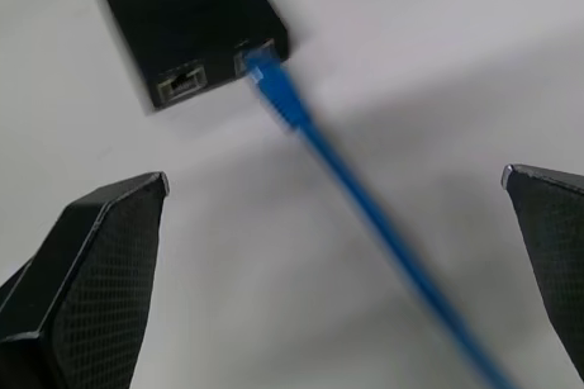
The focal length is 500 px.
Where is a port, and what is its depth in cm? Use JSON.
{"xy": [183, 84], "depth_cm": 16.0}
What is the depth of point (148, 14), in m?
0.163
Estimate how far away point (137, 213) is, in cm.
8.4
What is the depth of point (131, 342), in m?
0.078
